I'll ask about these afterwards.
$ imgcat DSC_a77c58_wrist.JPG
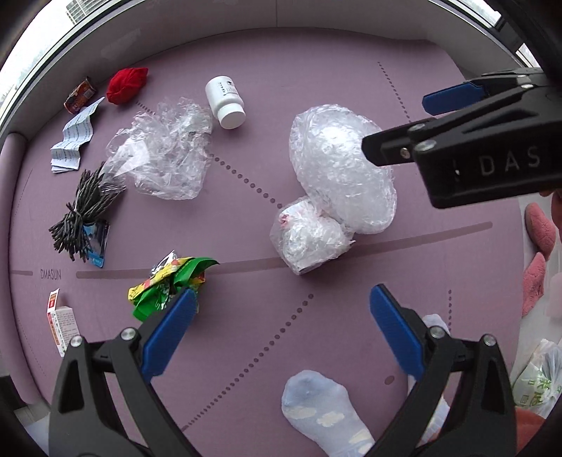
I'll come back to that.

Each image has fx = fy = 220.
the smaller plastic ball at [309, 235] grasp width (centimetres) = 6.3
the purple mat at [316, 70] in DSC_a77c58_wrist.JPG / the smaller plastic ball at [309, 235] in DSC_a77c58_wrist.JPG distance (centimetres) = 28.2
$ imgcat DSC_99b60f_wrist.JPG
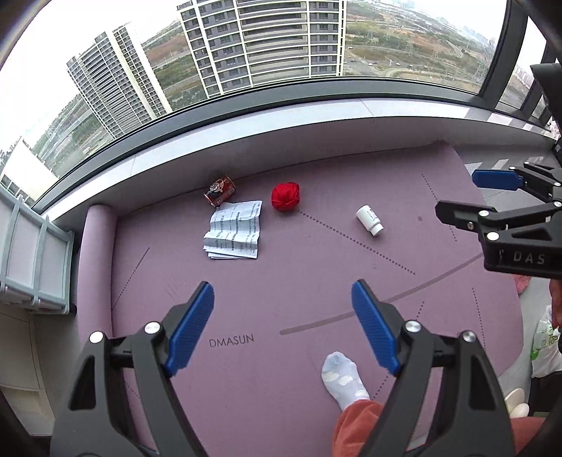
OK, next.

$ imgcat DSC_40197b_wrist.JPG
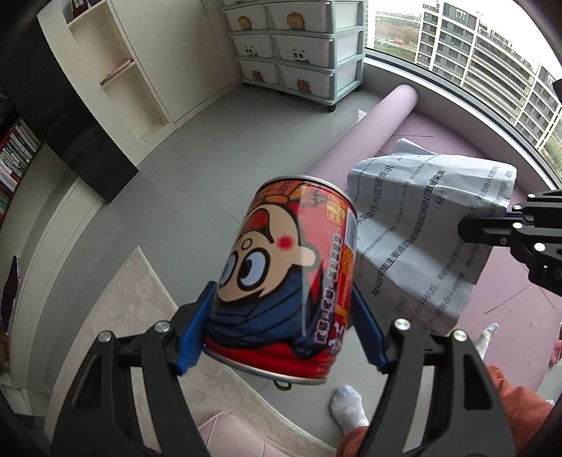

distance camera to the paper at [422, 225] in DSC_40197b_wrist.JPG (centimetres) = 14.5
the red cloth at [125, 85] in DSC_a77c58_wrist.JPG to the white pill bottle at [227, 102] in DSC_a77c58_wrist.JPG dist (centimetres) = 24.5
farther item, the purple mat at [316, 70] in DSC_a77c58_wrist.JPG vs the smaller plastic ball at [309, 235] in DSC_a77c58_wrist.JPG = purple mat
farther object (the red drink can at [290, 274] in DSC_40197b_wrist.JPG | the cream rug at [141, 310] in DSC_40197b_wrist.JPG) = cream rug
